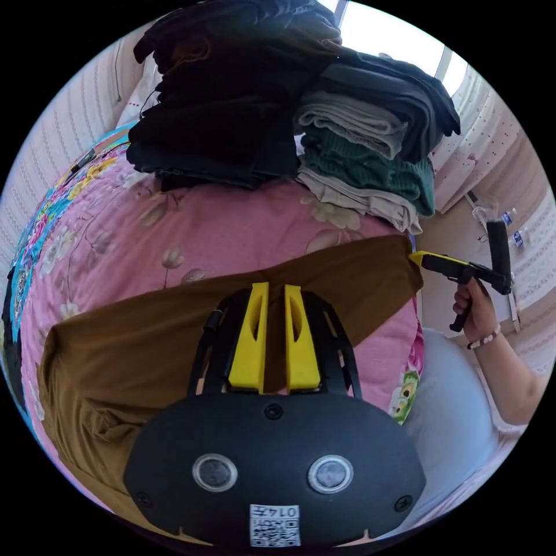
Q: I'd like the distance from the camera to the spot at (x=336, y=288). Use a full sentence.
A: From the lens, the spot at (x=336, y=288) is about 0.199 m away.
Q: How far from the spot at (x=336, y=288) is the spot at (x=341, y=260)? Use a full sentence.
A: The spot at (x=341, y=260) and the spot at (x=336, y=288) are 0.044 m apart.
Q: I'd like to know the distance between the spot at (x=196, y=158) and the spot at (x=326, y=264). Use a full sentence.
A: Between the spot at (x=196, y=158) and the spot at (x=326, y=264), the distance is 0.252 m.
Q: The spot at (x=204, y=264) is less than 0.3 m from camera, true? Return a boolean.
A: True
Q: Estimate the real-world distance between the spot at (x=372, y=173) and the spot at (x=297, y=257). Reply in plain English.
A: Straight-line distance, the spot at (x=372, y=173) to the spot at (x=297, y=257): 0.218 m.
